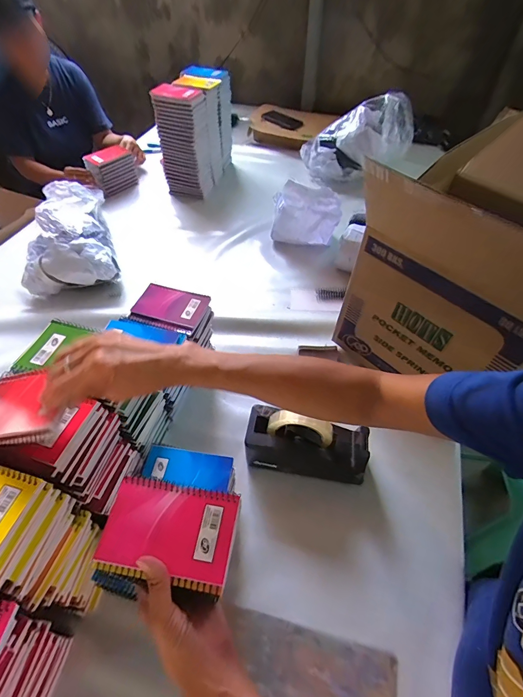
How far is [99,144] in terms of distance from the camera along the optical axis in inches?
59.99

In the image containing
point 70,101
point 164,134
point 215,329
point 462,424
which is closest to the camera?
point 462,424

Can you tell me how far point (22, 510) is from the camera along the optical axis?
12.98 inches

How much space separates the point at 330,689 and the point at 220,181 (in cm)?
141.6

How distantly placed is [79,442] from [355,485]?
44.1 centimetres

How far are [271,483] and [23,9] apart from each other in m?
1.734

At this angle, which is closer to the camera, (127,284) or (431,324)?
(431,324)

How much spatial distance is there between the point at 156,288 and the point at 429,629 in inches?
27.67

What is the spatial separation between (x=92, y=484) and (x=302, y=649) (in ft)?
1.184

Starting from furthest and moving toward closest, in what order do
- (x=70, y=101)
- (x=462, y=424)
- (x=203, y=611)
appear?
(x=70, y=101), (x=203, y=611), (x=462, y=424)

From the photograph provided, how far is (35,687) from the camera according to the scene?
41.7 cm

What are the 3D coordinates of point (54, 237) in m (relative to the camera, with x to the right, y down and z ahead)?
(-0.516, -0.277, 0.870)

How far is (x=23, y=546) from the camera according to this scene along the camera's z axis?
33.2 cm

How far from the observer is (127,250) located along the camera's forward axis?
4.141ft

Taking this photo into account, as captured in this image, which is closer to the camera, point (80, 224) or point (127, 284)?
point (80, 224)

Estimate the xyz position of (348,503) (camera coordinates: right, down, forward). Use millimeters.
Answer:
(146, 260, 587)

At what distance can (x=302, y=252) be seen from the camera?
1065mm

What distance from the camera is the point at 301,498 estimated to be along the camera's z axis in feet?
1.927

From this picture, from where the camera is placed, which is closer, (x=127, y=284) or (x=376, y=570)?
(x=376, y=570)

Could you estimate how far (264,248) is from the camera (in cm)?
109.3

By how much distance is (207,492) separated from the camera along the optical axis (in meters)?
0.376

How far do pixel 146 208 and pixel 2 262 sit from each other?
54.0cm

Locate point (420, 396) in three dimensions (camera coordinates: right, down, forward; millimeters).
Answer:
(155, 47, 341)
